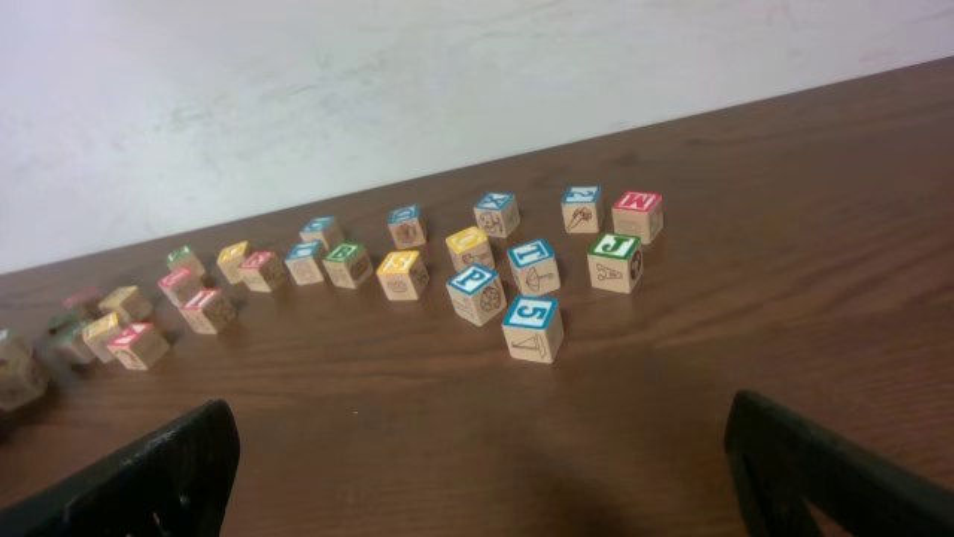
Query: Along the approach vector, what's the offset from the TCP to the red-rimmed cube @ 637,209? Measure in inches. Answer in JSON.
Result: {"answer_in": 11.4}
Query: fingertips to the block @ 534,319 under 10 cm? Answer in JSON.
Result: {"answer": false}
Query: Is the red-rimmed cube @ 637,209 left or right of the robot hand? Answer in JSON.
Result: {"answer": "right"}
